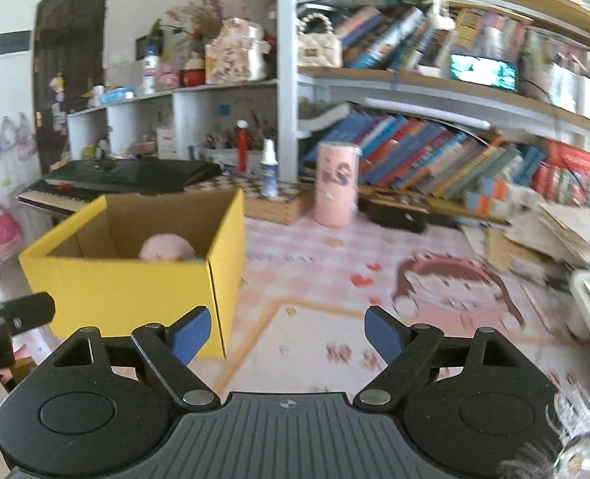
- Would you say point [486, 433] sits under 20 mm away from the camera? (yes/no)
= no
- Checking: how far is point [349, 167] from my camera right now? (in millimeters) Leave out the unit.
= 553
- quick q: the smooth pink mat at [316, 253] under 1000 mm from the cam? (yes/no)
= yes
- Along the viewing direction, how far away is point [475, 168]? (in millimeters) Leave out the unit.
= 617
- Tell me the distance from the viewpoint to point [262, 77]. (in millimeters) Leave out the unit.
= 672
